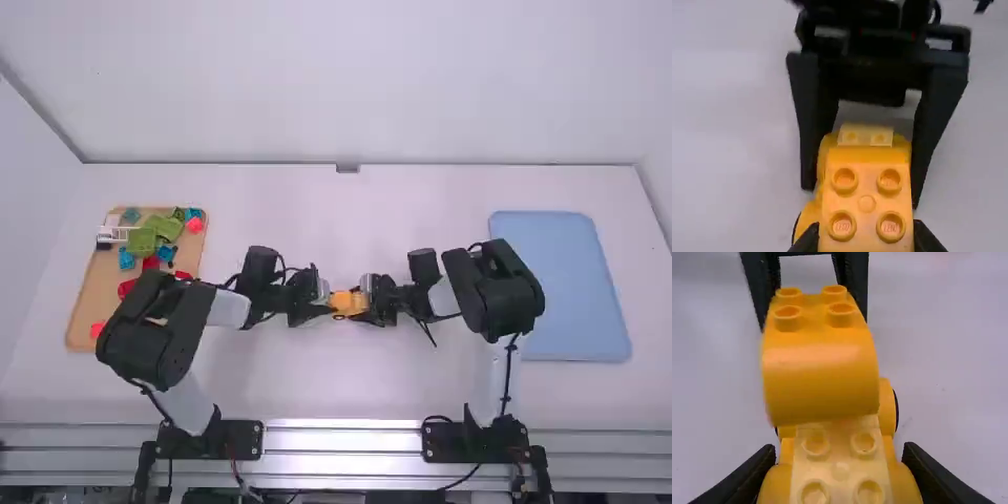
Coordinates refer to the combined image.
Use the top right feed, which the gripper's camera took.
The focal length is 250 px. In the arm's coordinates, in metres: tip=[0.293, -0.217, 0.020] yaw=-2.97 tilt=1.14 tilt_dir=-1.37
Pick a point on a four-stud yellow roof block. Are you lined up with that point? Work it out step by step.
Four-stud yellow roof block: pixel (867, 203)
Spot straight below the gripper: (866, 235)
Offset right in the image: about 0.001 m
Offset up in the image: about 0.008 m
Image right, in the arm's axes = (cos(yaw), sin(yaw)) = (cos(-2.97), sin(-2.97)) = (-0.985, -0.171)
Image up, in the arm's axes = (-sin(yaw), cos(yaw)) = (0.171, -0.985)
Move = offset right * image right + offset up * image up = 0.001 * (-0.985, -0.171) + 0.008 * (0.171, -0.985) = (0.000, -0.008) m
Goal = tip + move = (0.293, -0.217) + (0.000, -0.008) = (0.293, -0.225) m
Length of the move = sqrt(0.000^2 + (-0.008)^2) = 0.008 m
Lined up (within 0.02 m)? 0.008 < 0.02, so yes
